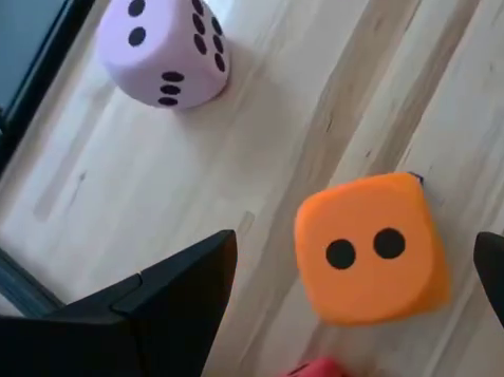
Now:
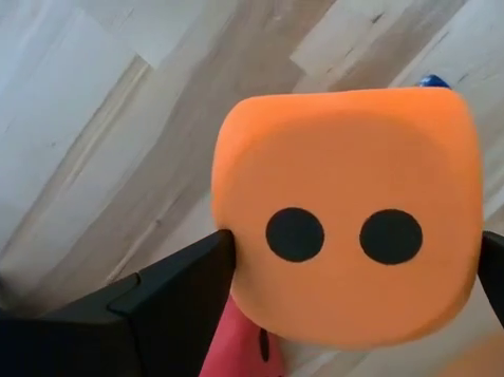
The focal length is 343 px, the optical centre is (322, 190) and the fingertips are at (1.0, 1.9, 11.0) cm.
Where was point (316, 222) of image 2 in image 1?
[350, 244]
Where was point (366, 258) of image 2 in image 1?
[378, 257]
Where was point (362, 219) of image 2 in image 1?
[373, 236]
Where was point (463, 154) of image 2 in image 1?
[413, 194]
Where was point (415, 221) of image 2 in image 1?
[399, 231]
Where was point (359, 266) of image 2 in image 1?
[376, 263]
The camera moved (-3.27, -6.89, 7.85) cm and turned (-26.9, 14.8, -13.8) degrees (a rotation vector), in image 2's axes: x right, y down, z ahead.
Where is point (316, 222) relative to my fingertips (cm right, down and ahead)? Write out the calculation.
Match in image 1: (350, 244)
Lens distortion: small
Corrected for the turn = (350, 244) rotated by (26.9, -14.8, 13.8) degrees = (265, 73)
Parallax in y = 73 - 222 = -149 px
Pixels from centre = 73 - 190 = -117 px
Depth = (focal length · move down - pixels from centre · move ahead) / parallax = (343 · (-6.89) - (-117) · 7.85) / (-149) = (-2363.27 - (-918.45)) / (-149) = -1444.82 / (-149) = 9.7 cm
Right of the camera = (x - centre x) · depth / focal length = (316 - 322) · 9.7 / 343 = -0.2 cm
Down from the camera = (y - centre y) · depth / focal length = (222 - 190) · 9.7 / 343 = 0.9 cm
Offset = (right, down, depth) - fingertips = (-0.2, 0.9, 9.7) - (1.0, 1.9, 11.0) = (-1.2, -1.0, -1.3) cm
Between the fingers? maybe
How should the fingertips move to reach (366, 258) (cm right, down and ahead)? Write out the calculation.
Match in image 1: (378, 257)
Lens distortion: small
Corrected for the turn = (378, 257) rotated by (26.9, -14.8, 13.8) degrees = (290, 94)
Parallax in y = 94 - 258 = -164 px
Pixels from centre = 94 - 190 = -96 px
Depth = (focal length · move down - pixels from centre · move ahead) / parallax = (343 · (-6.89) - (-96) · 7.85) / (-164) = (-2363.27 - (-753.6)) / (-164) = -1609.67 / (-164) = 9.8 cm
Right of the camera = (x - centre x) · depth / focal length = (366 - 322) · 9.8 / 343 = 1.3 cm
Down from the camera = (y - centre y) · depth / focal length = (258 - 190) · 9.8 / 343 = 1.9 cm
Offset = (right, down, depth) - fingertips = (1.3, 1.9, 9.8) - (1.0, 1.9, 11.0) = (0.3, 0.0, -1.2) cm
Between the fingers? yes
